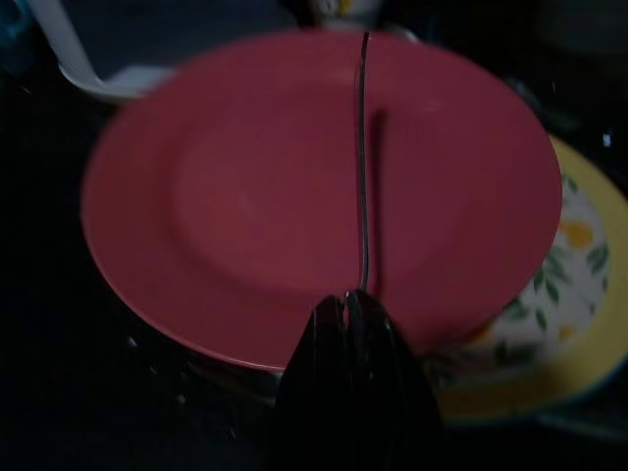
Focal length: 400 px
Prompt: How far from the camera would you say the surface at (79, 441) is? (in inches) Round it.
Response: roughly 6 in

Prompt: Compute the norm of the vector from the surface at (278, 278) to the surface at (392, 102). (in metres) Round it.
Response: roughly 0.13 m

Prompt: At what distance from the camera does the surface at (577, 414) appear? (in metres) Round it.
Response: roughly 0.16 m

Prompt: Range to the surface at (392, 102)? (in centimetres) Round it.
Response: roughly 23 cm

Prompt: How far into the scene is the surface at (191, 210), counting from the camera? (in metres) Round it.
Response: roughly 0.20 m

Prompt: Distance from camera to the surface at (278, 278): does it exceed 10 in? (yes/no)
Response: no

